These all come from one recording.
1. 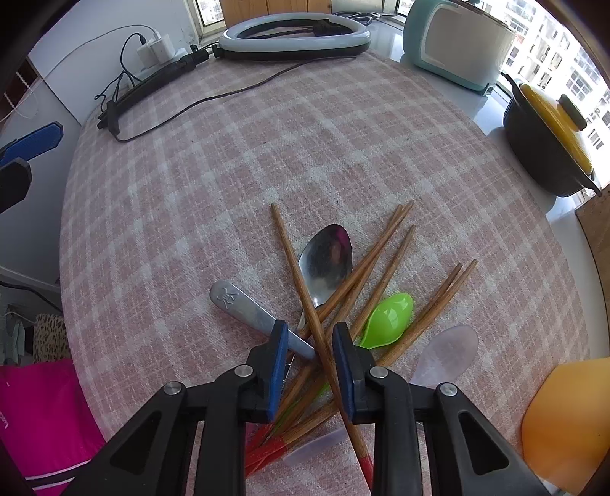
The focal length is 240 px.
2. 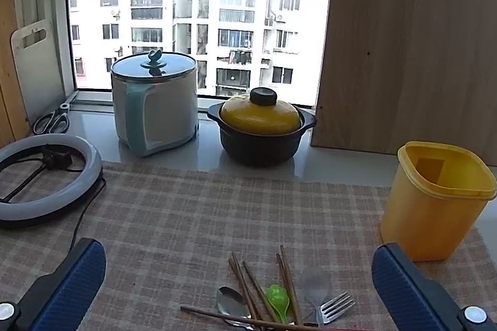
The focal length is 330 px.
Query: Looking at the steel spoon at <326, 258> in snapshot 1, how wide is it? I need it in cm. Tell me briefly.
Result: My estimate is 4.1 cm.
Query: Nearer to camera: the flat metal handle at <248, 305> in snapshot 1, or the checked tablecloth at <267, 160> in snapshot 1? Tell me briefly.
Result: The flat metal handle is the nearer one.
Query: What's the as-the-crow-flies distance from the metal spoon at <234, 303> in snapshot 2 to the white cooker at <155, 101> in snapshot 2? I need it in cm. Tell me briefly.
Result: I get 35.4 cm.
